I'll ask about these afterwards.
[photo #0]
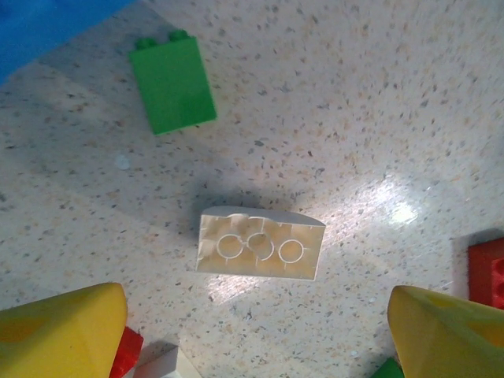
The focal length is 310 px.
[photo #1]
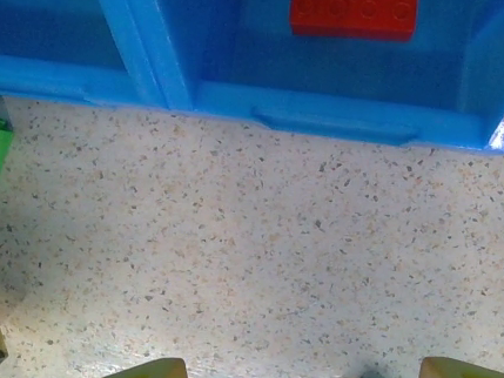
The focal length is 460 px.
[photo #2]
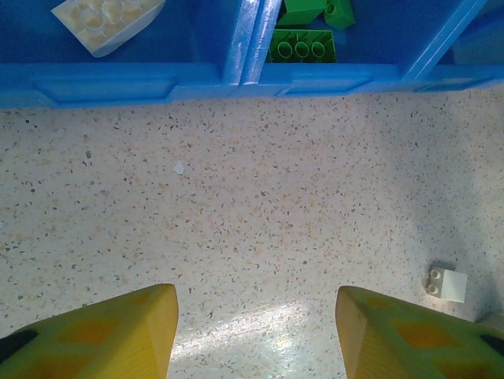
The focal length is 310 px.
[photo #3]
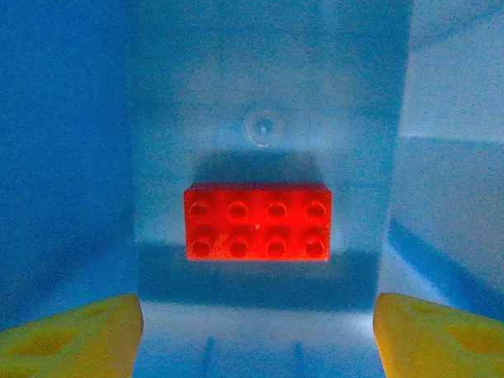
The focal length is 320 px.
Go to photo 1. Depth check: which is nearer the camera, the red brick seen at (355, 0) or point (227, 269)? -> the red brick seen at (355, 0)
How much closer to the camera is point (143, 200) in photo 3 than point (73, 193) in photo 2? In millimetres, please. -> 52 millimetres
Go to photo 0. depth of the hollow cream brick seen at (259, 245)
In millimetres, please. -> 157 millimetres
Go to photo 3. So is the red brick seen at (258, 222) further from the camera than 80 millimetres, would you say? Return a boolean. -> true
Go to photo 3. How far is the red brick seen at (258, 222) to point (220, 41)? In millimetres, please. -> 82 millimetres
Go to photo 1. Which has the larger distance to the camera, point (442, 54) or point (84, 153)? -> point (84, 153)
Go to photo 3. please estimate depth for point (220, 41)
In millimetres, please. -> 143 millimetres
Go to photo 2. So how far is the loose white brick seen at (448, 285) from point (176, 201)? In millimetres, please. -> 297 millimetres
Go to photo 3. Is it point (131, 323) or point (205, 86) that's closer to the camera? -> point (131, 323)
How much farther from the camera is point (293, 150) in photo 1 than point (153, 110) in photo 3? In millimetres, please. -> 110 millimetres
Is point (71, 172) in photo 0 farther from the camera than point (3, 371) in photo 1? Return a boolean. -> false
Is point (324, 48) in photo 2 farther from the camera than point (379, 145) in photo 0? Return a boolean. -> true
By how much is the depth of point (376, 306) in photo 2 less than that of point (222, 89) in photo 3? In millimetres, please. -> 72 millimetres
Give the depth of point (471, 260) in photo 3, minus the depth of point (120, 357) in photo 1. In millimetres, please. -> -183 millimetres
